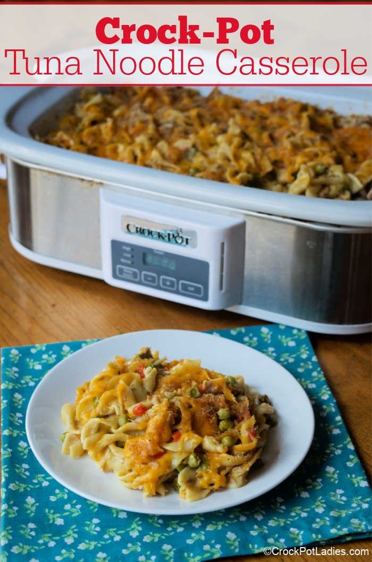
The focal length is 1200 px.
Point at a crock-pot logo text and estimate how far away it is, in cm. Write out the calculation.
Location: (159, 232)
Opposite edges: (121, 224), (195, 240)
Size in pixels = sqrt((195 - 121)^2 + (240 - 224)^2) = 76 px
True size ≈ 7.4 cm
Depth = focal length * true size / size in pixels = 1200 * 7.4 / 76 = 116.8 cm
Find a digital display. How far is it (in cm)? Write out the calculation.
Location: (159, 261)
Opposite edges: (142, 256), (175, 266)
Size in pixels = sqrt((175 - 142)^2 + (266 - 256)^2) = 34 px
True size ≈ 3.4 cm
Depth = focal length * true size / size in pixels = 1200 * 3.4 / 34 = 120.0 cm
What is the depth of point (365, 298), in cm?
115.0
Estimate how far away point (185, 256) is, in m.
1.170
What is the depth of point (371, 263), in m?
1.127
